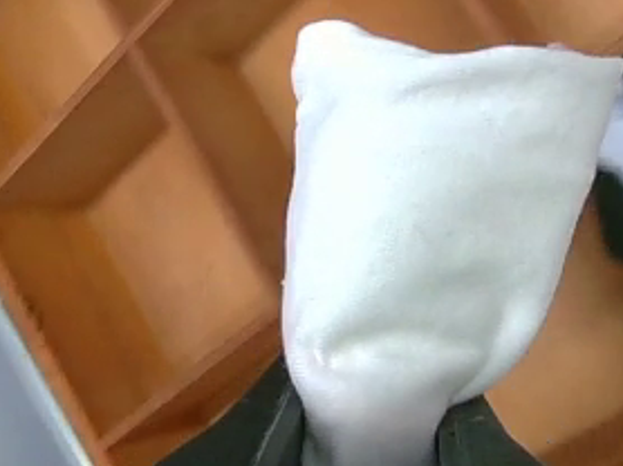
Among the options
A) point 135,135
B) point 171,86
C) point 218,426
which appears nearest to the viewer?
point 218,426

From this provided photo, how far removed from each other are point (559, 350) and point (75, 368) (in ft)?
0.486

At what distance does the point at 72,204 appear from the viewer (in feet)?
1.040

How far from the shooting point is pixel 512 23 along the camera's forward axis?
0.204 meters

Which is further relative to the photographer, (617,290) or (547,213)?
(617,290)

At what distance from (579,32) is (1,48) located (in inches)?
8.48

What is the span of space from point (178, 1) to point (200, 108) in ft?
0.096

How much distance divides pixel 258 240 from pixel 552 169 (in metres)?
0.130

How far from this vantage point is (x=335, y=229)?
112 mm

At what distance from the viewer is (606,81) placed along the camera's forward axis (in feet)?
0.390

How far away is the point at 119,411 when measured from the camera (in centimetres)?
28.1

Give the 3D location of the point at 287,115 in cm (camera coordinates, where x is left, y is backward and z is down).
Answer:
(0.7, -27.5, -3.6)

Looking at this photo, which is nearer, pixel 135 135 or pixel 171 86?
pixel 171 86

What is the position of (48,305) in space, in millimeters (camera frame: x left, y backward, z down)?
(83, -288, 23)

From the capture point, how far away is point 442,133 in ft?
0.361

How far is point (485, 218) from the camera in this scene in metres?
0.112

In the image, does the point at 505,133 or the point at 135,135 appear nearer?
the point at 505,133

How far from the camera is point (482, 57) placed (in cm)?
11.2

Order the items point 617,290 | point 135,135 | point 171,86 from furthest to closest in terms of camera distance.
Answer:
point 135,135, point 171,86, point 617,290

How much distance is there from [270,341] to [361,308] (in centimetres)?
13.8

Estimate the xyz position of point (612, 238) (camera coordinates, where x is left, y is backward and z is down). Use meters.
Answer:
(-0.061, -0.172, 0.001)

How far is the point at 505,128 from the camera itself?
111 mm
